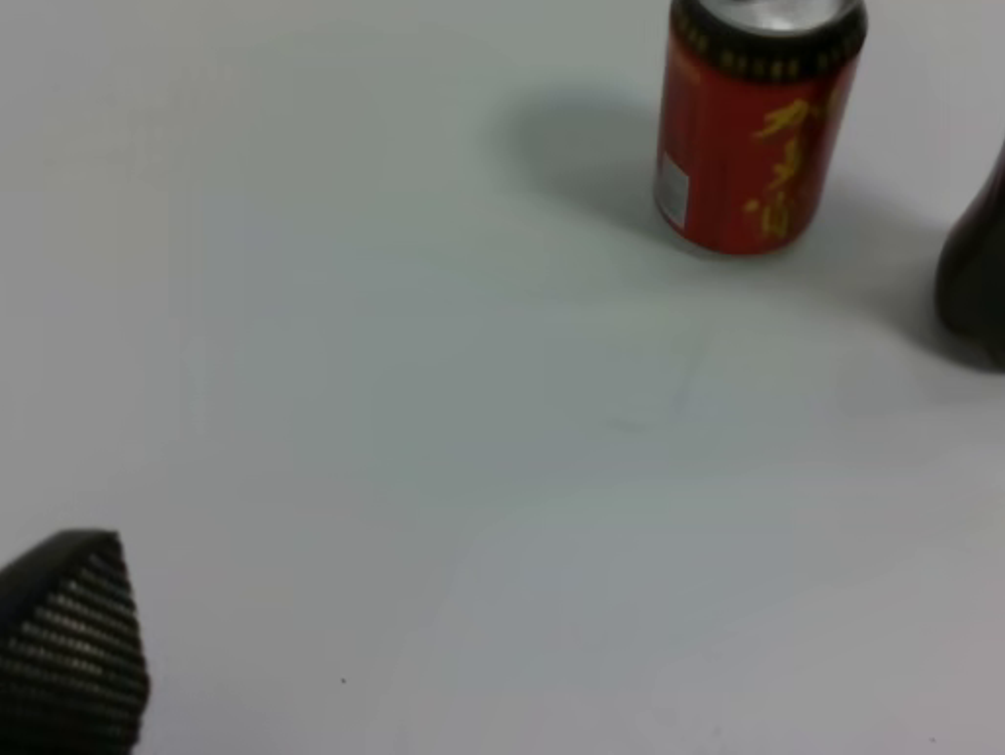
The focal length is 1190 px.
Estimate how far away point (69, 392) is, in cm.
42.4
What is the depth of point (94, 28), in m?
0.55
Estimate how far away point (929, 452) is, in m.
0.40
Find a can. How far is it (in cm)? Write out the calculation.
Pixel: (765, 92)
Edge pixels: (664, 80), (845, 97)
Span in pixels = sqrt((845 - 664)^2 + (97 - 80)^2) = 182 px
Physical span: about 6.1 cm
Depth = focal length * physical span / span in pixels = 1190 * 6.1 / 182 = 39.9 cm
